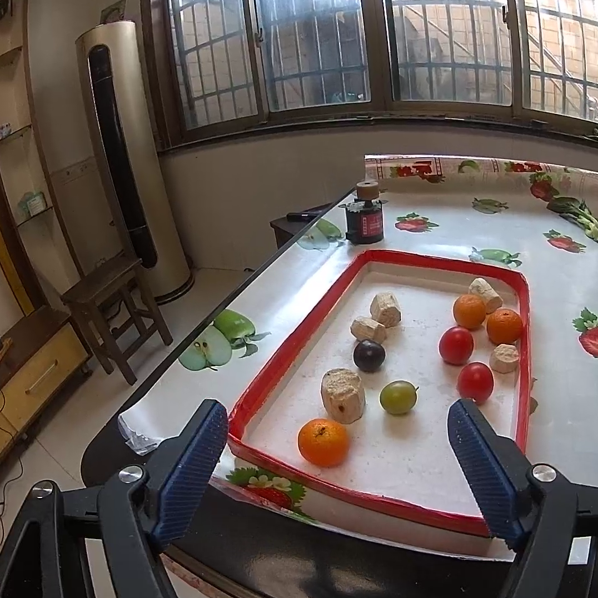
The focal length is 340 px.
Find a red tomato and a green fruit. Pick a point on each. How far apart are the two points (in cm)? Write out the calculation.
Red tomato: pixel (457, 342), depth ≈ 27.9 cm
Green fruit: pixel (398, 397), depth ≈ 24.6 cm
Gap across the image ≈ 6.8 cm
Depth gap = 27.9 − 24.6 = 3.3 cm
Total distance = √(gap across the image² + depth gap²) = √(6.8² + 3.3²) = 7.6 cm
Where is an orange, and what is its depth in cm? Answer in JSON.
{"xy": [324, 442], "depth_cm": 21.3}
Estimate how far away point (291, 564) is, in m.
0.157
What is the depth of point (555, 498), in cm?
5.8
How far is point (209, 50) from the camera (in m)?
1.526
